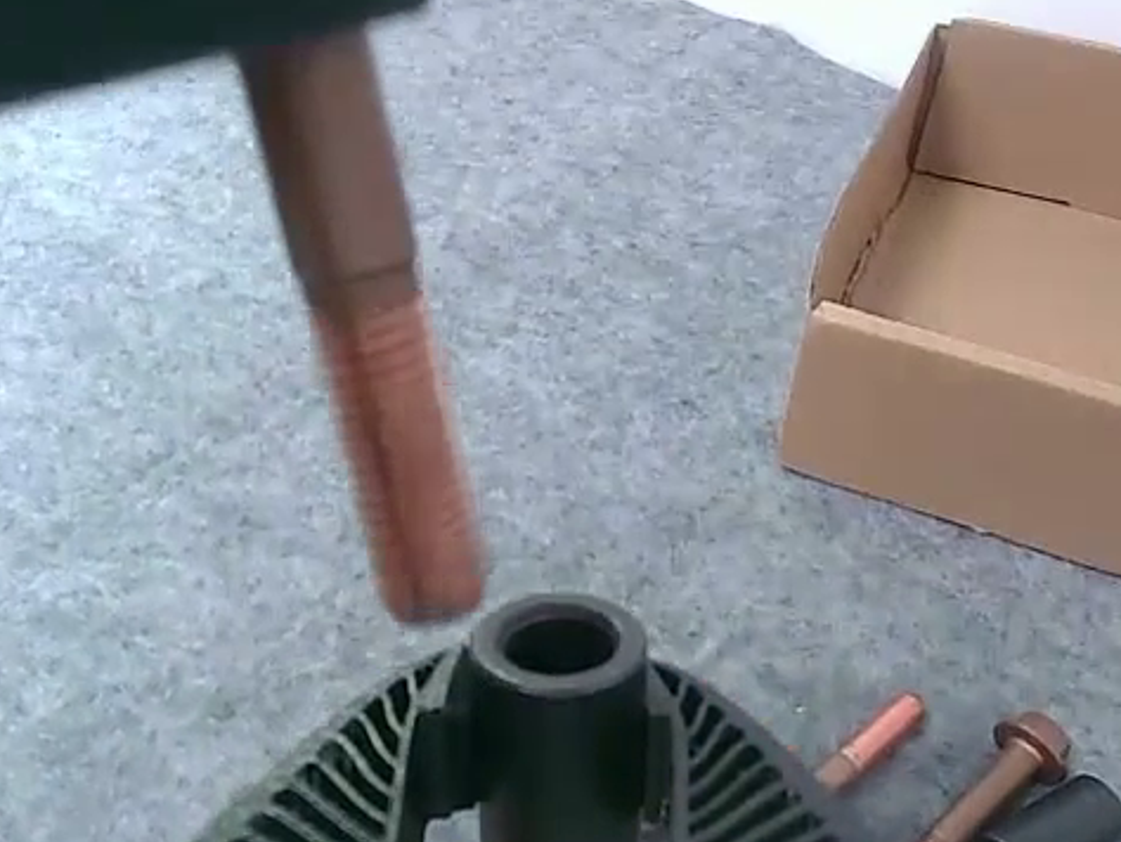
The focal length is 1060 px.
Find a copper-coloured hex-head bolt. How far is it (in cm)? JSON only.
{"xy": [1032, 741], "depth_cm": 27.9}
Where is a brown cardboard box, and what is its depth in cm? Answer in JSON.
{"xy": [1074, 351], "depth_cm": 38.4}
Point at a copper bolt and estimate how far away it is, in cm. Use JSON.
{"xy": [885, 734], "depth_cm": 28.5}
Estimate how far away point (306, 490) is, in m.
0.342
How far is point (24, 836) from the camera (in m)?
0.270
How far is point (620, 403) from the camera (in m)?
0.368
